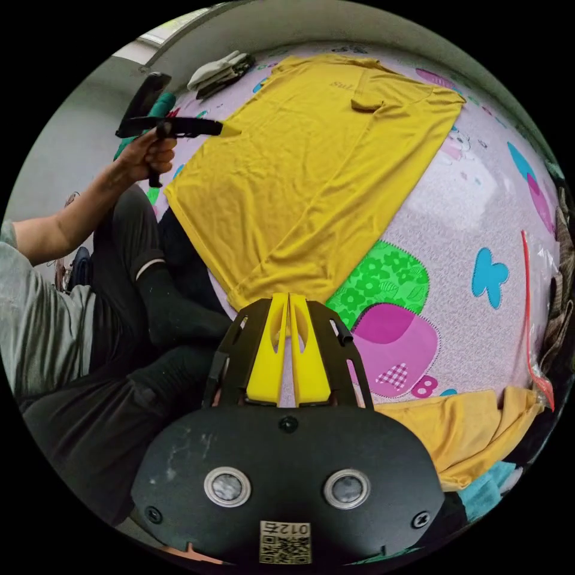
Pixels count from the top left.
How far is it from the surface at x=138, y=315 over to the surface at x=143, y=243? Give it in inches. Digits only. 6.3
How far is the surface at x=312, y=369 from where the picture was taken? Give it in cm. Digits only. 6.9
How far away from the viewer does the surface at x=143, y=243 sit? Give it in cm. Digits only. 28.4
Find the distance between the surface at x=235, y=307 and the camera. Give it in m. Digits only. 0.277
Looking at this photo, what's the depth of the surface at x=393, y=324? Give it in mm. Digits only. 203
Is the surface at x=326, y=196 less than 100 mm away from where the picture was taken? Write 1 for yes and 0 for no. 0
